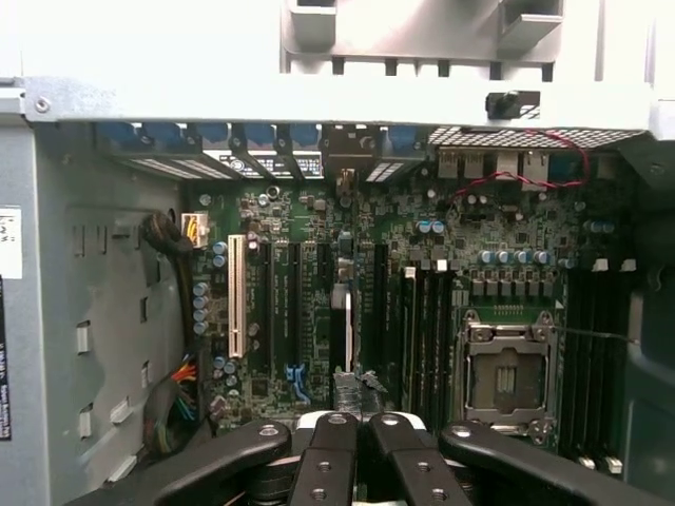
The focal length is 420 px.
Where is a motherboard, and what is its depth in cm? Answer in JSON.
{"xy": [425, 279], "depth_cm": 29.6}
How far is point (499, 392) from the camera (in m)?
0.307
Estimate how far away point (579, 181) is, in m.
0.297
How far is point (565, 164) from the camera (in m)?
0.291
